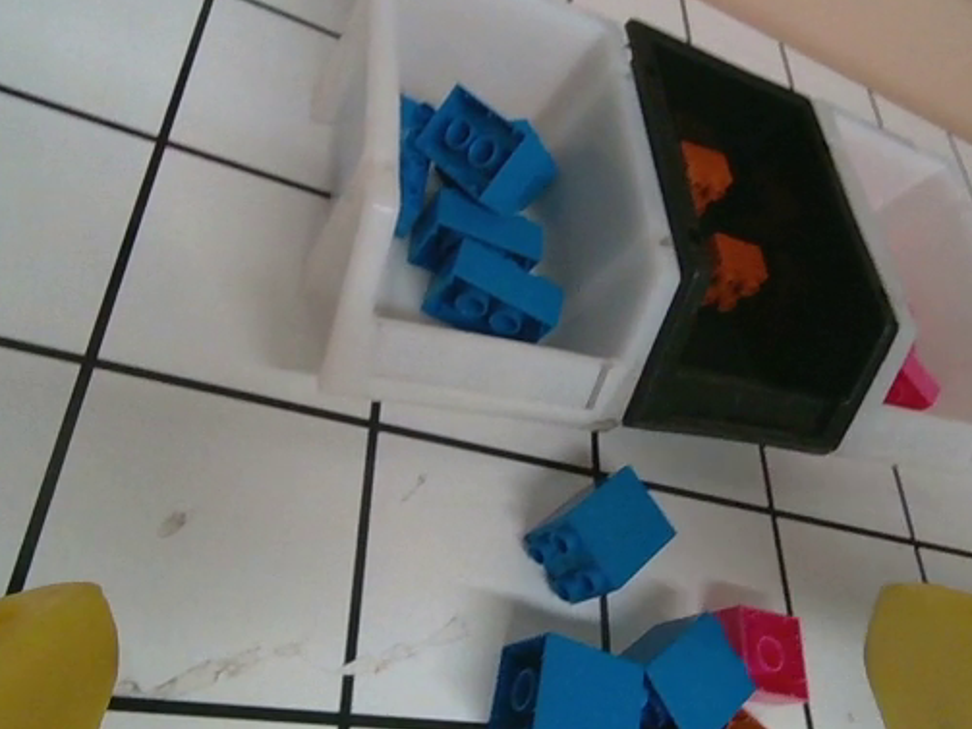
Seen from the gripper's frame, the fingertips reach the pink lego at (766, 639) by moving 11.0 cm to the right, 16.3 cm down and 14.6 cm forward.
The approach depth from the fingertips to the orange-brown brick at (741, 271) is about 28.4 cm.
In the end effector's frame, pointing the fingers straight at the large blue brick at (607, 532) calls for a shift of 4.4 cm to the right and 11.1 cm down.
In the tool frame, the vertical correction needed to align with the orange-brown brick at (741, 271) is 6.3 cm down.
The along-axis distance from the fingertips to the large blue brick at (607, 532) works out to 14.7 cm.
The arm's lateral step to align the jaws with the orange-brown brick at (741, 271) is 12.6 cm to the right.
